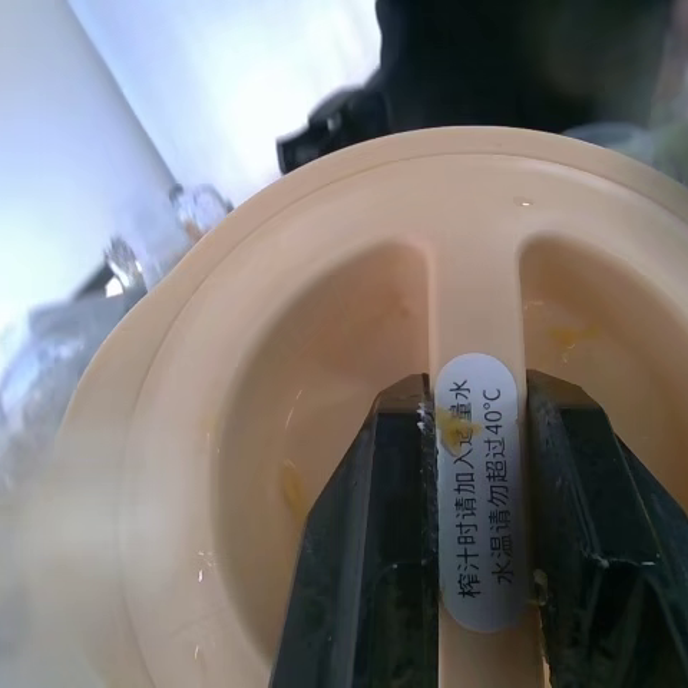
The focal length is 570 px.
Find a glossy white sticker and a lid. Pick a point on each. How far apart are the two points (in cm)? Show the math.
Glossy white sticker: at (478, 495), depth ≈ 8.0 cm
Lid: at (436, 416), depth ≈ 8.6 cm
Gap in the image plane ≈ 1.2 cm
Depth gap = 8.6 - 8.0 = 0.6 cm
Distance = sqrt(gap in the image plane^2 + depth gap^2) = sqrt(1.2^2 + 0.6^2) = 1.3 cm
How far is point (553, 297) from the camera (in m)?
0.117
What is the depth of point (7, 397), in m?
0.499
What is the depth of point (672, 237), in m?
0.111
